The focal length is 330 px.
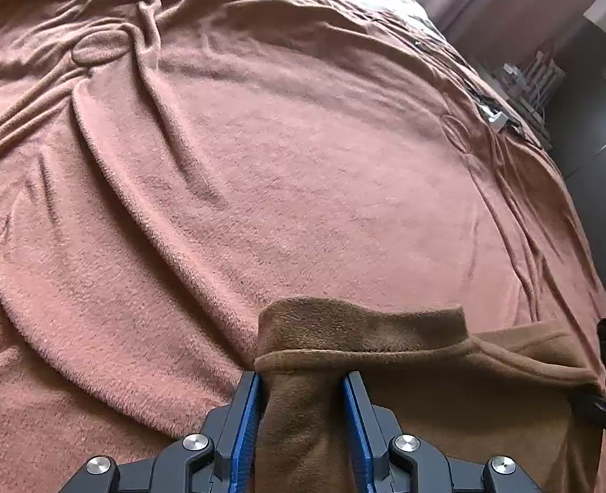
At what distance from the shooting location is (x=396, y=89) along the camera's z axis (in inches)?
12.85

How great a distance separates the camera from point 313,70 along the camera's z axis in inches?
10.82

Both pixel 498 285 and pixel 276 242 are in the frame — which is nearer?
pixel 276 242

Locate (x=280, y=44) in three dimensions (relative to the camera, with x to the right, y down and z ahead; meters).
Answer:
(-0.021, -0.197, 0.274)

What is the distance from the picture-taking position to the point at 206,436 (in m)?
0.071

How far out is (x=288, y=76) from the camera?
0.828 ft

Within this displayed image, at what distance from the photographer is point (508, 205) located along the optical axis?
0.341m

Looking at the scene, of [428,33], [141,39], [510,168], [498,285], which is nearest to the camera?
[141,39]

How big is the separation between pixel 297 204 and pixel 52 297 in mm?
137

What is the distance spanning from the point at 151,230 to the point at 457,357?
14.4 cm

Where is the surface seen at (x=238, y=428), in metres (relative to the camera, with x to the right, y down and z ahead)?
(-0.017, 0.048, 0.075)

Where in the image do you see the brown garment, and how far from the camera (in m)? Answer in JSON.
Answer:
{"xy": [428, 394], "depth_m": 0.120}

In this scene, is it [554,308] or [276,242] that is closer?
[276,242]

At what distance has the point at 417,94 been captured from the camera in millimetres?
342

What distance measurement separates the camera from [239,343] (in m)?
0.128

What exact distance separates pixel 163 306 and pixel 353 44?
335 mm

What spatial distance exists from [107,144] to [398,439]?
19.1cm

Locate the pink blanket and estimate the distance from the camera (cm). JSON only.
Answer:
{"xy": [241, 165], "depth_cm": 18.8}

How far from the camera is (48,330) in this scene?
0.098m
